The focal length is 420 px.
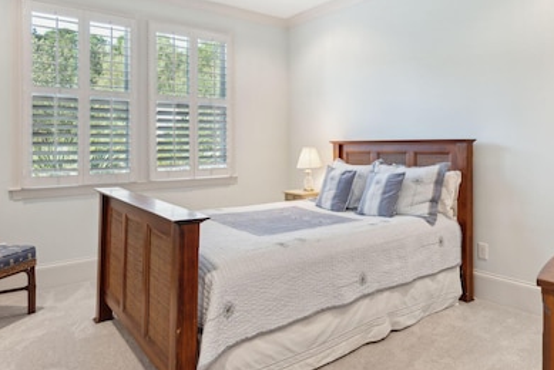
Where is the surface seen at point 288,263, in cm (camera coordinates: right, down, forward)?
(7, 41, 224)

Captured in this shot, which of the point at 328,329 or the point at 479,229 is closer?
the point at 328,329

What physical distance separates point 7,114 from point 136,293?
2.29m

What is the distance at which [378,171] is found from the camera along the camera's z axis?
341cm

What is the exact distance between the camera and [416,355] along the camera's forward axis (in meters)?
2.44

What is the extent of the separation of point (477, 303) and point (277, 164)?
9.78 feet

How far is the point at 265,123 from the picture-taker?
5.26 meters

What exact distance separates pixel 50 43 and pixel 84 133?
0.83 m

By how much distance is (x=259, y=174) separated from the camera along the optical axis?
5252 millimetres

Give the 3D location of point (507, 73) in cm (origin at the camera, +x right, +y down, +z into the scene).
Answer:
(177, -86, 294)

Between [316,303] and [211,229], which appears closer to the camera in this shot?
[316,303]

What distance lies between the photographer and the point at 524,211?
290 cm

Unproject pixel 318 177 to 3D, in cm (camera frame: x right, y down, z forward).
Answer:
(51, -10, 497)

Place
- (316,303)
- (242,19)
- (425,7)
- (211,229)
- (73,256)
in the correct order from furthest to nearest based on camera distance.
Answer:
(242,19) → (73,256) → (425,7) → (211,229) → (316,303)

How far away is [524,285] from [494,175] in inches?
33.2

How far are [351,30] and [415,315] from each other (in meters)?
3.00

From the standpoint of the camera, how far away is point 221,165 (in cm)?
494

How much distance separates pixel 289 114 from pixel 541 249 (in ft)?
11.2

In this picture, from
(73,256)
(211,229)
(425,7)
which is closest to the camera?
(211,229)

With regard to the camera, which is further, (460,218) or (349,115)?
(349,115)

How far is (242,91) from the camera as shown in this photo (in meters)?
5.05

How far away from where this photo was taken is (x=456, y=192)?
313 cm

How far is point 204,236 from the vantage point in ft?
8.41
